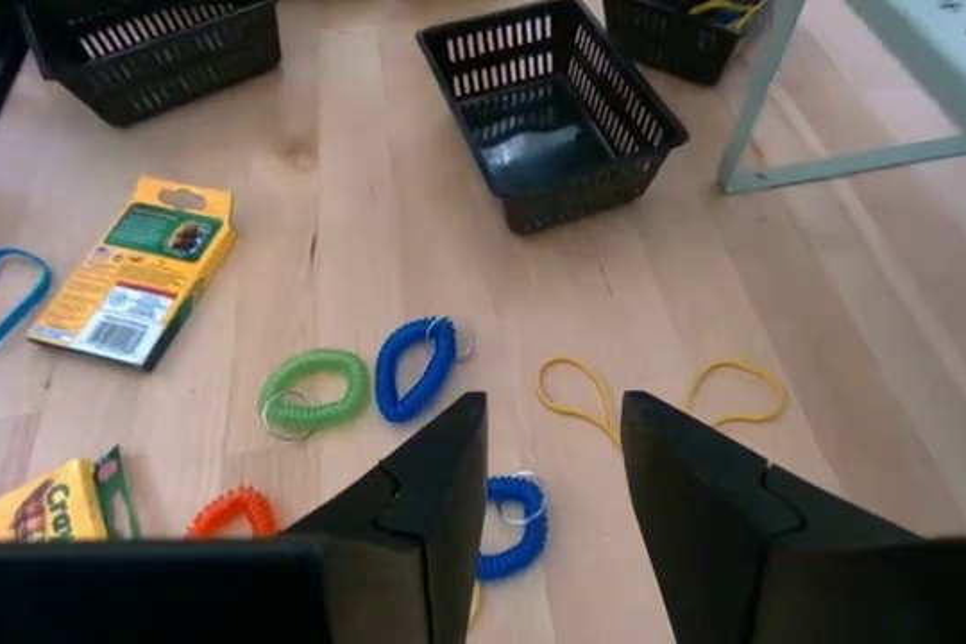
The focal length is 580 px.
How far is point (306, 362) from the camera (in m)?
0.301
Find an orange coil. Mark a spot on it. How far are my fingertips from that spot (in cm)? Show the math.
Where the fingertips would meet: at (563, 416), depth ~ 10.9 cm
Orange coil: at (233, 514), depth ~ 26.0 cm
Forward = object depth - fingertip depth = 26.0 - 10.9 = 15.1 cm
Right of the fingertips ~ -13.4 cm
Down from the fingertips ~ 7.0 cm
Total distance = sqrt(forward**2 + right**2 + down**2) = sqrt(15.1**2 + (-13.4)**2 + 7.0**2) = 21.4 cm
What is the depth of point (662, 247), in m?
0.338
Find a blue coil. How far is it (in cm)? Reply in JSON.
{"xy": [412, 364], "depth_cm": 30.2}
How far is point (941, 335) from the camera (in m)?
0.302
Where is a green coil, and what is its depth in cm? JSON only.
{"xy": [315, 387], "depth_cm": 29.7}
